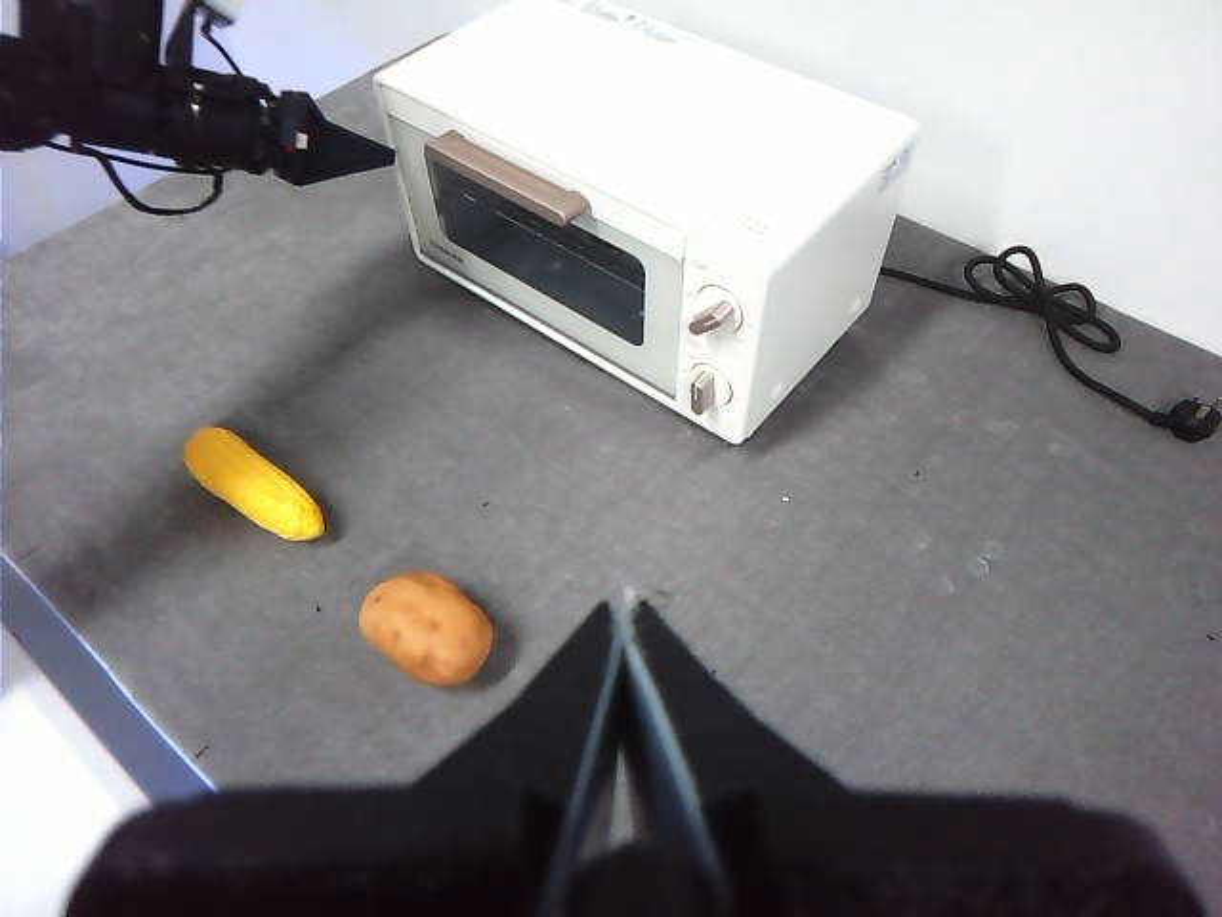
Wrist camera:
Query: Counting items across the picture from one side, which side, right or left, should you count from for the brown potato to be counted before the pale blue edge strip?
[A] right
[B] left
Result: [A]
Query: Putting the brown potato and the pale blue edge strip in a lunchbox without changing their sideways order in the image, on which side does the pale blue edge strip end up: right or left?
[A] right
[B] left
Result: [B]
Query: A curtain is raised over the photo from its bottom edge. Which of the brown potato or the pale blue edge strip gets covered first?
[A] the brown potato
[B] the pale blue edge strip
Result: [B]
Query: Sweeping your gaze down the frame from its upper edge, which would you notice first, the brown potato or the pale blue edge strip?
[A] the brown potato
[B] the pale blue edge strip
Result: [A]
